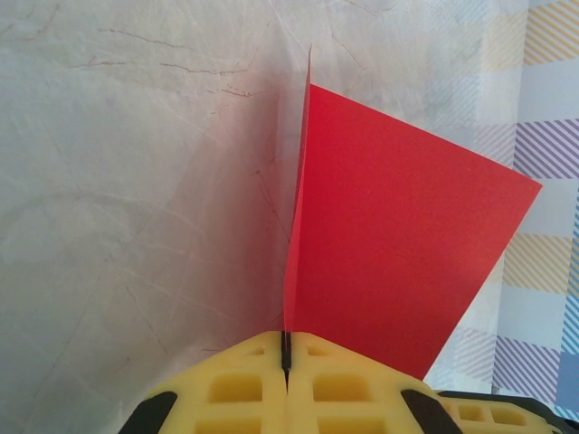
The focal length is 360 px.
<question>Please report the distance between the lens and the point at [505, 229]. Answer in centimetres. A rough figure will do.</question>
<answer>12 centimetres</answer>
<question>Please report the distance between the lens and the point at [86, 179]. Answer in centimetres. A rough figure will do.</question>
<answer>7 centimetres</answer>
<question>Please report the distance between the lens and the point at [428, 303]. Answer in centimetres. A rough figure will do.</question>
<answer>12 centimetres</answer>
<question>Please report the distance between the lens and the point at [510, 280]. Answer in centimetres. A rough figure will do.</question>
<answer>56 centimetres</answer>
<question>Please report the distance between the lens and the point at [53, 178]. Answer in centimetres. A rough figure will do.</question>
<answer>7 centimetres</answer>
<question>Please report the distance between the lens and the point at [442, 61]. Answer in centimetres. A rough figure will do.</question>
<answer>24 centimetres</answer>
